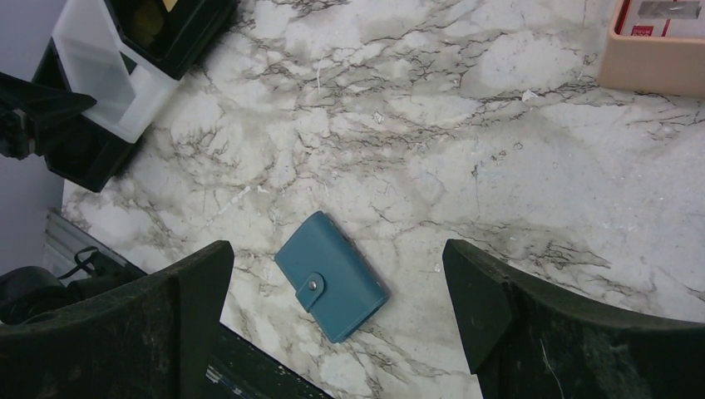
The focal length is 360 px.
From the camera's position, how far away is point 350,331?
1.072 ft

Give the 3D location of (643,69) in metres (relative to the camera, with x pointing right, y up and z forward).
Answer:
(0.160, 0.074, 0.198)

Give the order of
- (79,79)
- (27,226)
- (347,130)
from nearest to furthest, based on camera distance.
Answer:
(347,130) < (79,79) < (27,226)

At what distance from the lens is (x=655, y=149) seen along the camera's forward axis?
0.226m

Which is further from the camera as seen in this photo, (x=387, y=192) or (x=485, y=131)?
(x=387, y=192)

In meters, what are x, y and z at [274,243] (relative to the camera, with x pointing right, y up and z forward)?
(-0.087, -0.046, 0.392)

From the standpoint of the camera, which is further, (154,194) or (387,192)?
(154,194)

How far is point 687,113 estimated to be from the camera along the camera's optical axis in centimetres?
21.8

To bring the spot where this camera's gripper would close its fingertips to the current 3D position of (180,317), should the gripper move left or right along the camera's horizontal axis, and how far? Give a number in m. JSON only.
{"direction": "left", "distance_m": 0.043}

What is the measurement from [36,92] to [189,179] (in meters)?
0.186

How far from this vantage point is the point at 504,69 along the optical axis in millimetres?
270

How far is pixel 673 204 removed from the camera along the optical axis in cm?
22.2

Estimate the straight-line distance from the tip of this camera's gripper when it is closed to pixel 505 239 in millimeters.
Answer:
172

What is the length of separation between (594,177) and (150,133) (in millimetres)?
534

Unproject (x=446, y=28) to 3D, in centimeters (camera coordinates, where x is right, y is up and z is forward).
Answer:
(7.4, 14.1, 29.2)

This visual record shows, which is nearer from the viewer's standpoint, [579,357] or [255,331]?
[579,357]

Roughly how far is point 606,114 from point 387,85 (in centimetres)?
16.7

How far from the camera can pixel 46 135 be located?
421 millimetres

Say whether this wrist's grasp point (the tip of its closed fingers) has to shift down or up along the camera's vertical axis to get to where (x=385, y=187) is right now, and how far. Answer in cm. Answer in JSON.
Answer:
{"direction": "up", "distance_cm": 3.1}

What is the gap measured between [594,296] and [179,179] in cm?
46.9

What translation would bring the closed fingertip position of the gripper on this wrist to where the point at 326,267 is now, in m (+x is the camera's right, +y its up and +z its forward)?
(-0.020, -0.042, 0.182)

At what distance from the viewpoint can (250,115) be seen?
15.99 inches

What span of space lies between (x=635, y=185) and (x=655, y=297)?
0.236 ft

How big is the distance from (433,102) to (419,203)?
84 millimetres

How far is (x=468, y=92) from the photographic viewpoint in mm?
284

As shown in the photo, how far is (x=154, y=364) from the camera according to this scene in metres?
0.089

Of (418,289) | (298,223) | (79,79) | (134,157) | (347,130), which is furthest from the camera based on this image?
(134,157)
